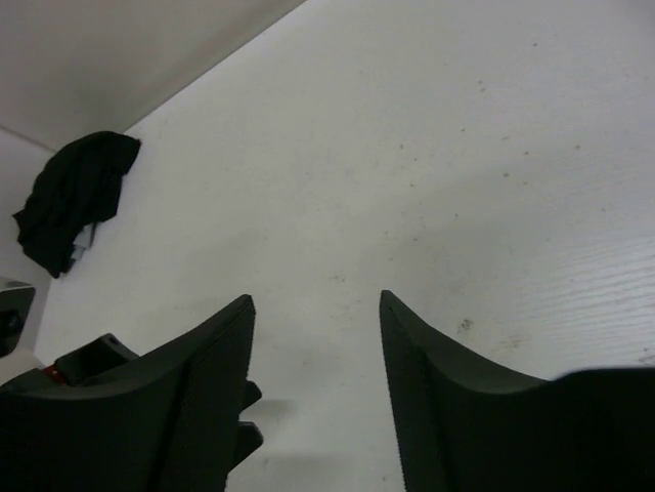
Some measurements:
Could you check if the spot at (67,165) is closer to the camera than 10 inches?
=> no
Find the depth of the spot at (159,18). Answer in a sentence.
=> From the lens, the spot at (159,18) is about 21.6 inches away.
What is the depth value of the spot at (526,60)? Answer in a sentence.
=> Measured from the camera, the spot at (526,60) is 11.8 inches away.
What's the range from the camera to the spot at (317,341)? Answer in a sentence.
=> From the lens, the spot at (317,341) is about 13.1 inches away.
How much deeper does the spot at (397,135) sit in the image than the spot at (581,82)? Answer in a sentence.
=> The extra depth of the spot at (397,135) over the spot at (581,82) is 3.1 inches.
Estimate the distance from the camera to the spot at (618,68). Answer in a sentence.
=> Measured from the camera, the spot at (618,68) is 10.2 inches away.
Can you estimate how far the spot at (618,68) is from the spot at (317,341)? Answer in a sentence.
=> The spot at (317,341) and the spot at (618,68) sit about 11.3 inches from each other.
